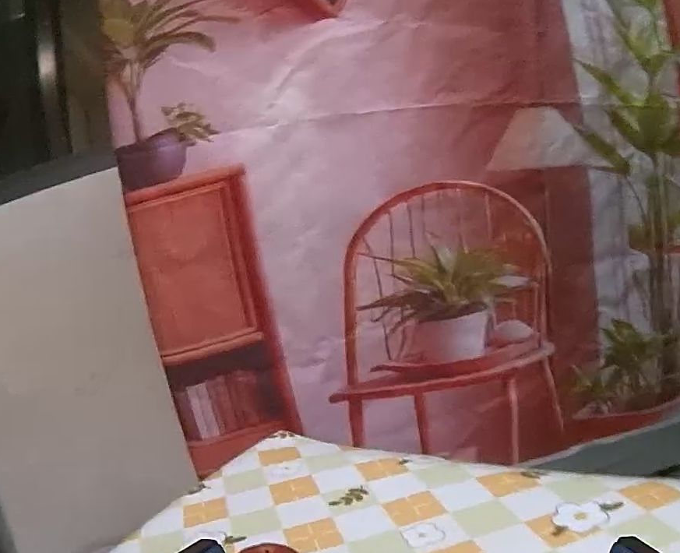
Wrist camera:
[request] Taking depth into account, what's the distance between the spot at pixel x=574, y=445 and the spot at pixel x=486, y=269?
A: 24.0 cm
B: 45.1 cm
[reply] B
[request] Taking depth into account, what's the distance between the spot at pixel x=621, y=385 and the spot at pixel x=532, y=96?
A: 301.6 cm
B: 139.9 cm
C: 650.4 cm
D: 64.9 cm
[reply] D
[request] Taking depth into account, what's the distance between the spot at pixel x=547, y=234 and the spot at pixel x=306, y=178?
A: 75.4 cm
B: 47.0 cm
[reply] B
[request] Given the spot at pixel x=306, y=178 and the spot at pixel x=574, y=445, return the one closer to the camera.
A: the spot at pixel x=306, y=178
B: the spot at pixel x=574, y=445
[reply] A
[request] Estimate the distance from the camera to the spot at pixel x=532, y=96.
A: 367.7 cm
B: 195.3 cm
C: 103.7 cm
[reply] C
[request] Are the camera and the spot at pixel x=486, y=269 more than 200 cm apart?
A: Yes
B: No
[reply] B
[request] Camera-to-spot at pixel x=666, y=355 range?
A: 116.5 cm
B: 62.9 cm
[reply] A
